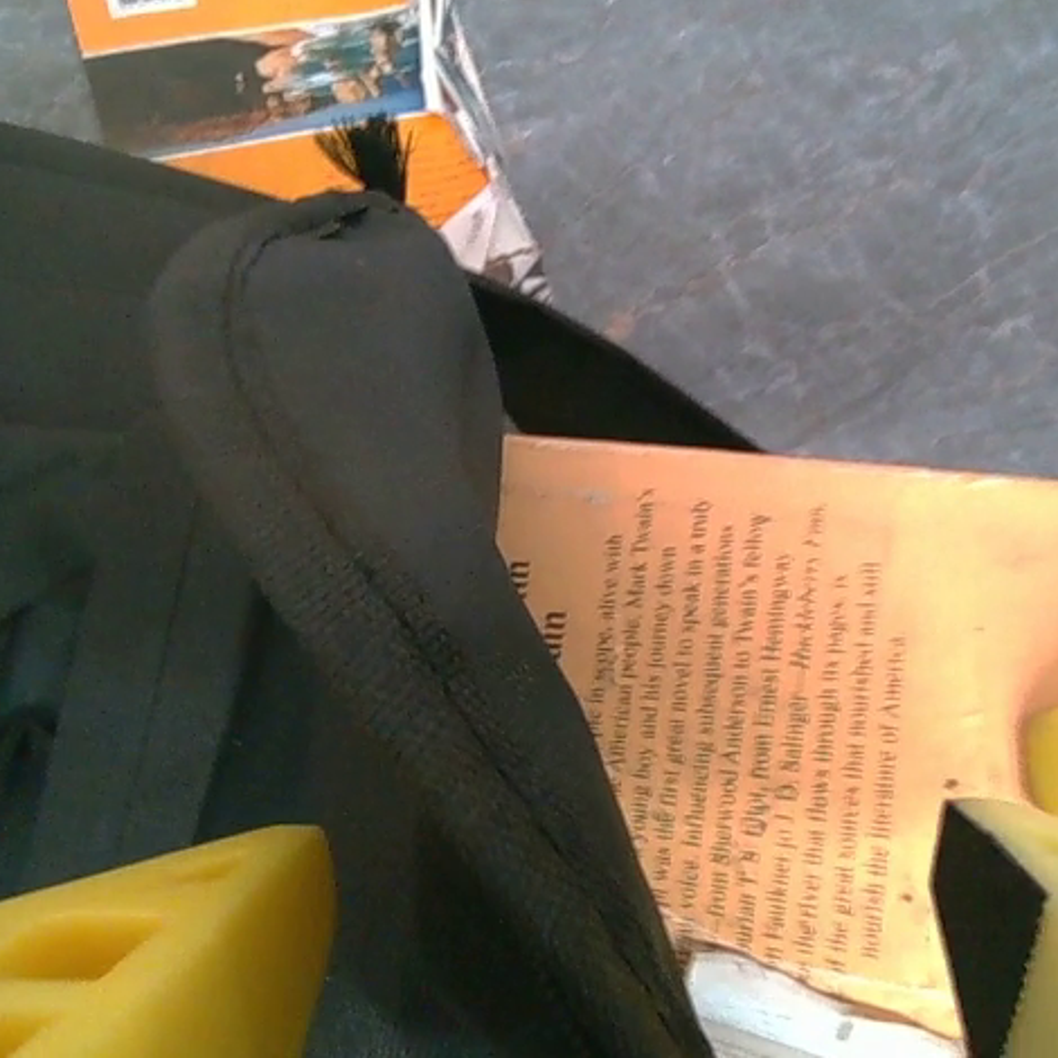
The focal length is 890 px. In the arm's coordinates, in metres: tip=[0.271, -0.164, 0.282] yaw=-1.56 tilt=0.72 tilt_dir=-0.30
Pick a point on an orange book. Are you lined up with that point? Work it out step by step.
Orange book: pixel (217, 73)
Going straight down, the gripper lands at: (460, 761)
Gap right in the image ≈ -0.114 m
Gap up in the image ≈ 0.287 m
Image right, in the arm's axes = (cos(yaw), sin(yaw)) = (cos(-1.56), sin(-1.56)) = (0.011, -1.000)
Image up, in the arm's axes = (-sin(yaw), cos(yaw)) = (1.000, 0.011)
Move = gap right · image right + gap up · image up = -0.114 · (0.011, -1.000) + 0.287 · (1.000, 0.011) = (0.286, 0.117) m
Target = tip + move = (0.271, -0.164) + (0.286, 0.117) = (0.557, -0.047) m
Distance to move = √(0.286² + 0.117²) = 0.309 m
Lined up (within 0.02 m)? 0.309 ≥ 0.02, so no
